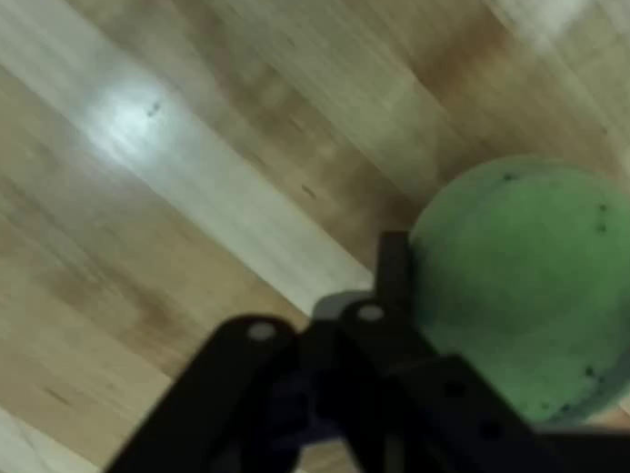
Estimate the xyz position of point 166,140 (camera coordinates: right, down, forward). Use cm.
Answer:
(-4.1, -2.8, 19.7)

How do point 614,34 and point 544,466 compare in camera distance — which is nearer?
point 544,466

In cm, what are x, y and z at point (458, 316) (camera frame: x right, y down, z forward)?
(3.1, 1.7, 14.4)

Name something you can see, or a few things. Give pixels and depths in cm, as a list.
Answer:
- green ball (535, 301): 13.7 cm

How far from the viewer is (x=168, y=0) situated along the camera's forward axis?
0.580ft

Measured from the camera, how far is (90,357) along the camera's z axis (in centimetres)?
24.3

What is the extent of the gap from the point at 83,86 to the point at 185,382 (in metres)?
0.116

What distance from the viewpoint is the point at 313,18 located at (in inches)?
6.86

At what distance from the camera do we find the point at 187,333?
23.3 cm

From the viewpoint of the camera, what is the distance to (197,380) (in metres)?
0.104

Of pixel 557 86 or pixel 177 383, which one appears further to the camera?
pixel 557 86

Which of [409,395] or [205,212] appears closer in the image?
[409,395]

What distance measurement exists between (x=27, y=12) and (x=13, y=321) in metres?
0.104

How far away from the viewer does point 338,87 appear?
0.183 meters

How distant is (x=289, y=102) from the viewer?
187mm

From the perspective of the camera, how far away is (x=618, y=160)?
184mm

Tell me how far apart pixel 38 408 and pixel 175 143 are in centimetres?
12.0

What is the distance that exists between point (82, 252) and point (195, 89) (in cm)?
6.7
